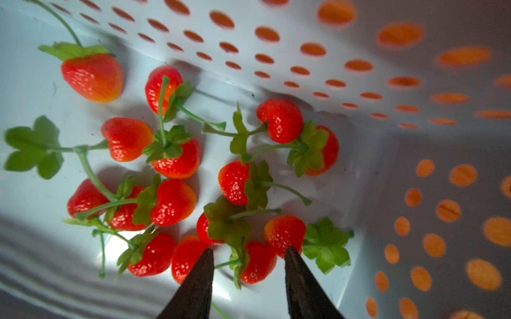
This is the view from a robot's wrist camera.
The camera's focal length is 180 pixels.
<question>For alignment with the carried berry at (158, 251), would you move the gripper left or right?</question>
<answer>Left.</answer>
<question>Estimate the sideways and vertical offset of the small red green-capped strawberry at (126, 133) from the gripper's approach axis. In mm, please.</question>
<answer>It's 71 millimetres to the left and 53 millimetres up.</answer>
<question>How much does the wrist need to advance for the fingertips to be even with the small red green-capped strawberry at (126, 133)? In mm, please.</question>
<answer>33 millimetres forward.</answer>
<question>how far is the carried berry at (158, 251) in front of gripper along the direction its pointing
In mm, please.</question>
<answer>10 millimetres.</answer>
